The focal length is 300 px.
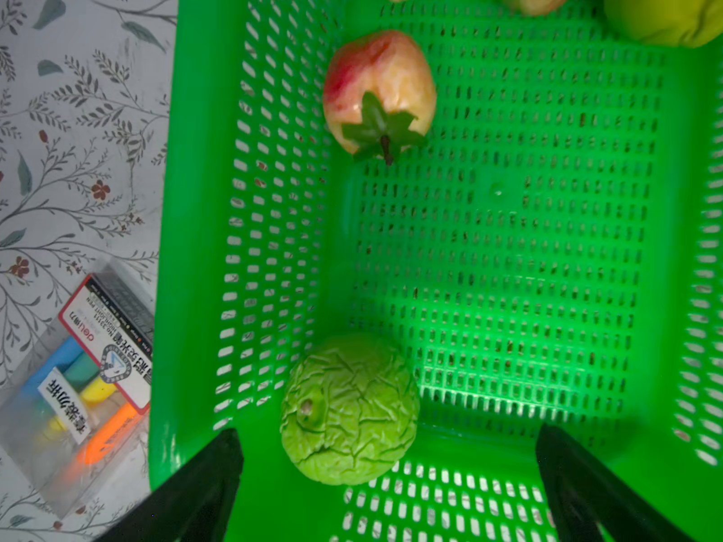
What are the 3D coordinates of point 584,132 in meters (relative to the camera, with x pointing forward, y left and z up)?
(0.167, -0.132, 0.076)

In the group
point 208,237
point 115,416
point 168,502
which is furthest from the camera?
point 115,416

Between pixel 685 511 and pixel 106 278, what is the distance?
0.367 m

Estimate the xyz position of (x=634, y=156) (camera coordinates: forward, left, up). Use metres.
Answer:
(0.161, -0.158, 0.062)

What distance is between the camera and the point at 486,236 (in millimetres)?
182

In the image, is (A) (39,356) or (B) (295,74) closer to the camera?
(B) (295,74)

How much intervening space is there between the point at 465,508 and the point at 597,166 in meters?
0.194

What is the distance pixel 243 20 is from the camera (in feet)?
0.403

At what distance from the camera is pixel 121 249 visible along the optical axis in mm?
243

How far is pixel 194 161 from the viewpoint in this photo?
0.119 m

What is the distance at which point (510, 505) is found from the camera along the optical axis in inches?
6.12

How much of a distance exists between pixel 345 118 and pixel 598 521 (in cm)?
16.5

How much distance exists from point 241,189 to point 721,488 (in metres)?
0.247

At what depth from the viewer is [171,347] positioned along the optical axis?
11.8 centimetres

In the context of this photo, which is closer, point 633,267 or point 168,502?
point 168,502

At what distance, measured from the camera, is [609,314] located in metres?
0.165

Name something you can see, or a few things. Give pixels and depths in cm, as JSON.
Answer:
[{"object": "green leafy ball", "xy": [349, 408], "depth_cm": 13.7}, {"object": "pale-red strawberry", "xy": [378, 89], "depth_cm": 14.5}]

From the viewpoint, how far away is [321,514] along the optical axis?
0.151 meters
